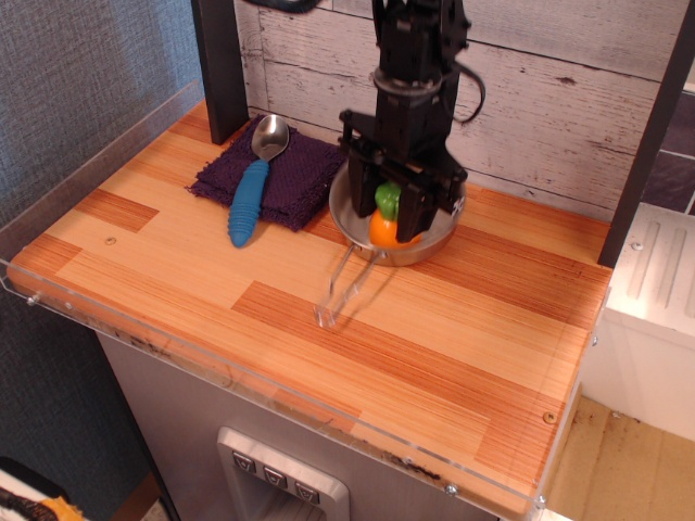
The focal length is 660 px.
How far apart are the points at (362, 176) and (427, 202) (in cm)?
5.0
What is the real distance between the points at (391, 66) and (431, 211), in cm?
10.6
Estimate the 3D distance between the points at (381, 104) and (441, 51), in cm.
5.2
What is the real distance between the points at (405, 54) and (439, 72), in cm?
3.2
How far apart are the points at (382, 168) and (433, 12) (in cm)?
10.4
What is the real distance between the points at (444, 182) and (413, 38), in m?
0.098
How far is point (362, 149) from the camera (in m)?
0.435
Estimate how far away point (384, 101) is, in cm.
39.4
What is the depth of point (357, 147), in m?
0.437
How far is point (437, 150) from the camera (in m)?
0.412
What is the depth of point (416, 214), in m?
0.418
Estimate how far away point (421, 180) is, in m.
0.411
